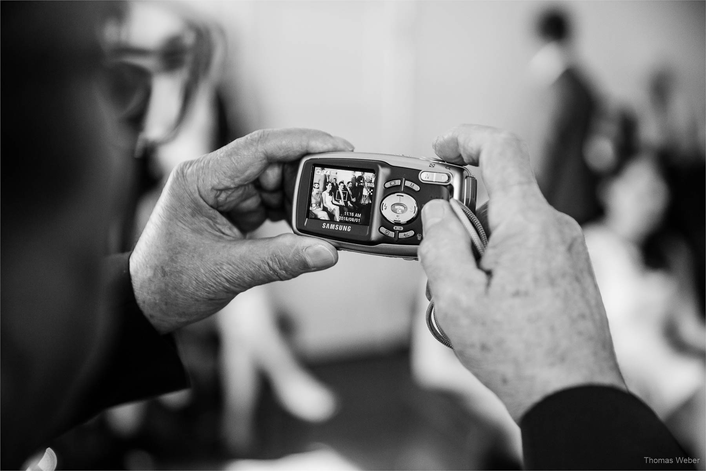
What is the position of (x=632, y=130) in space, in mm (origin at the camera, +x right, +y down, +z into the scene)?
(1588, -594, 2816)

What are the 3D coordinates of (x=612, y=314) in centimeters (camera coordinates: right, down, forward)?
(105, 32, 200)

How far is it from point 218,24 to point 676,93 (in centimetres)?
308

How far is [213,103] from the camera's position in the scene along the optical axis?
88.7 inches

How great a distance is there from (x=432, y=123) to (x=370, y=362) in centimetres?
154

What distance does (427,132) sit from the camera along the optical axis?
313 centimetres

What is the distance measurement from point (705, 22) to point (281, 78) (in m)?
3.45

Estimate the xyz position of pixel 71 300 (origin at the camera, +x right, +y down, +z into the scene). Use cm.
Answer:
(-29, 7, 50)

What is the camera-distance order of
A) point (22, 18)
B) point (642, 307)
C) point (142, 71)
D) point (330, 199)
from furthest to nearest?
point (642, 307) → point (142, 71) → point (330, 199) → point (22, 18)

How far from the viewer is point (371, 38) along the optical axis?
2.96 metres

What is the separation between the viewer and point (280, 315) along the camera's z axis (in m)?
2.78

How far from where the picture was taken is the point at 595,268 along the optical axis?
2053 millimetres

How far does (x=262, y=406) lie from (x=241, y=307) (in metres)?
0.52

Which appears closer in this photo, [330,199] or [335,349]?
[330,199]

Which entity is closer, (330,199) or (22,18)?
(22,18)

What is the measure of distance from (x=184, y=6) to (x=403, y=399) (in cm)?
227

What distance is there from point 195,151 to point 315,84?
3.41 ft

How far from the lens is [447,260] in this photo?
2.23 ft

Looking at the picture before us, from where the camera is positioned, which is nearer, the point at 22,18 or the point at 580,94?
the point at 22,18

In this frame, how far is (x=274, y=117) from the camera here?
2.81 m

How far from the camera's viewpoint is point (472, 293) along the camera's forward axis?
2.10 ft

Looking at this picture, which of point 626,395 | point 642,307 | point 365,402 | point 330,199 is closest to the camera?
point 626,395

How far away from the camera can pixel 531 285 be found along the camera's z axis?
0.63 meters
